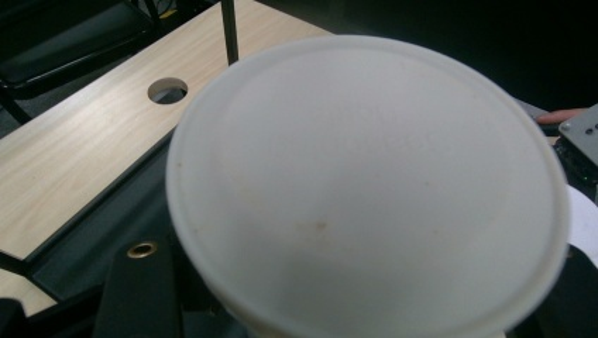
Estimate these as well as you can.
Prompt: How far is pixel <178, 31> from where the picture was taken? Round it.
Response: 46 cm

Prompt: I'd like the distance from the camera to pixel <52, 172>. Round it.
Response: 31 cm

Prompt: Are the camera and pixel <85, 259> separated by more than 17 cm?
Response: yes

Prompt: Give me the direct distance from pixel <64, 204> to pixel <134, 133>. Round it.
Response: 10 cm

